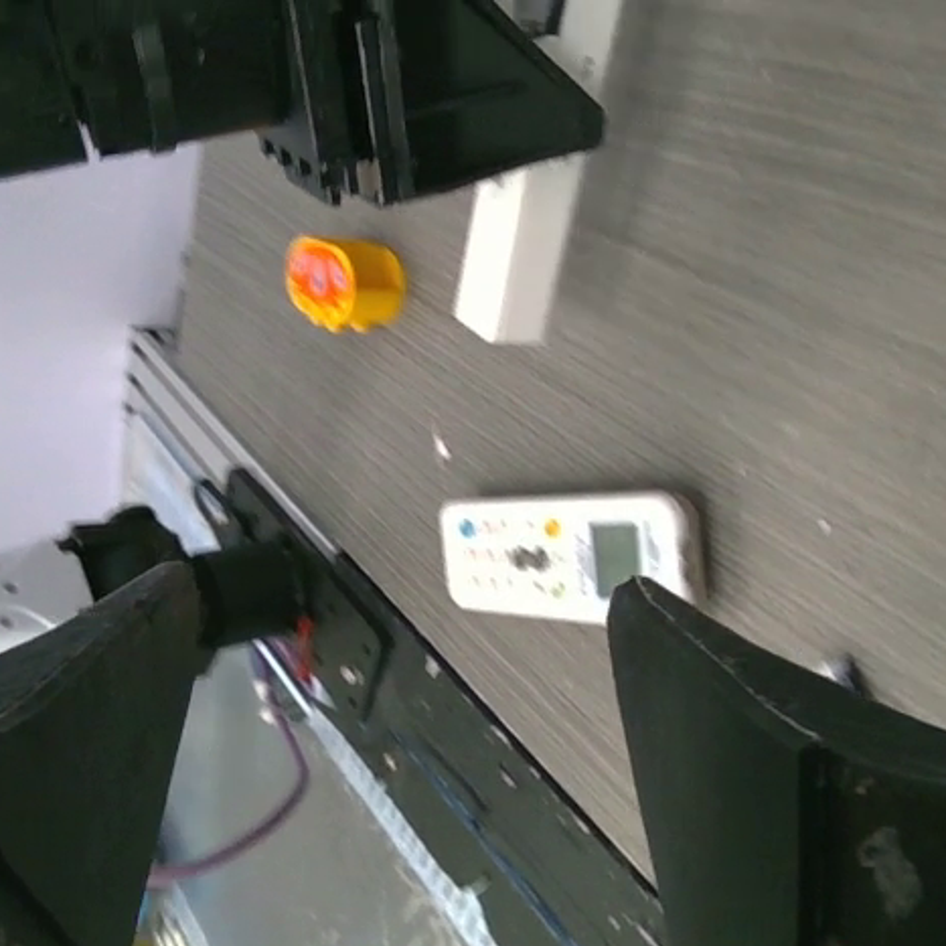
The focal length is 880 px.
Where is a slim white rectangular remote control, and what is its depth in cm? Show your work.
Position in the image: (543, 552)
Opposite edges: (569, 497), (574, 620)
Size in pixels = √((574 - 569)² + (620 - 497)²) = 123 px
True size ≈ 4.9 cm
Depth = focal length × true size / size in pixels = 880 × 4.9 / 123 = 35.1 cm
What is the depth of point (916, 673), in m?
0.26
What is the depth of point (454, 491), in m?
0.43
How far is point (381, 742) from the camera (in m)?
0.51
